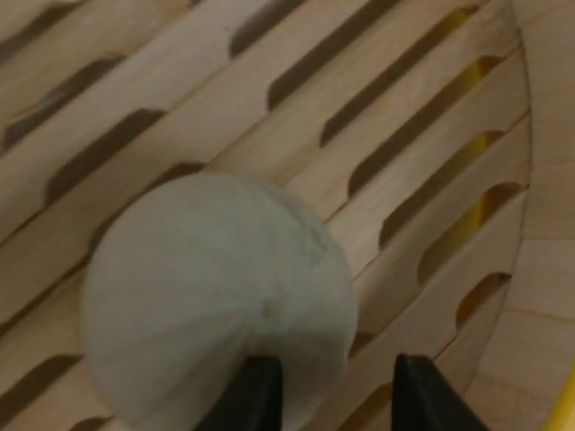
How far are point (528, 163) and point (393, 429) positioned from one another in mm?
79

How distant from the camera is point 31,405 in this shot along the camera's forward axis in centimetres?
12.9

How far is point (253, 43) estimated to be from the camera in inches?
5.62

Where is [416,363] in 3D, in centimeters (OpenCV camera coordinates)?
(2.1, 2.4, 10.9)

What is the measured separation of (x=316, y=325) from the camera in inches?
4.83

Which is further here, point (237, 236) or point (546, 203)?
point (546, 203)

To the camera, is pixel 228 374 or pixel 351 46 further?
pixel 351 46

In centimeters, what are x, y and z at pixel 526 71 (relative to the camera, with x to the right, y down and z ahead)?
(5.7, -3.4, 16.0)

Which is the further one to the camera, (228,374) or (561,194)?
(561,194)

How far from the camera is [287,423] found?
120 mm

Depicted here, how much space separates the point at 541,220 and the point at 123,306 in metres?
0.095

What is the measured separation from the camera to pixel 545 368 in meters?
0.140

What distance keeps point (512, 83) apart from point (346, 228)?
0.177ft

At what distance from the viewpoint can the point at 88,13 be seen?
0.440 feet

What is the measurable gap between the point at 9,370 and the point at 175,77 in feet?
0.210

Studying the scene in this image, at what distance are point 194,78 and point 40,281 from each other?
1.93 inches

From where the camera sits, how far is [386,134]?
15.1 centimetres

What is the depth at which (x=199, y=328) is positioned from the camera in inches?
4.60

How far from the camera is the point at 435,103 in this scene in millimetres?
157

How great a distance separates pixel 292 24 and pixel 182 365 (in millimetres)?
73

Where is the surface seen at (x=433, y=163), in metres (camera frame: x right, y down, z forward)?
(0.033, -0.012, 0.154)
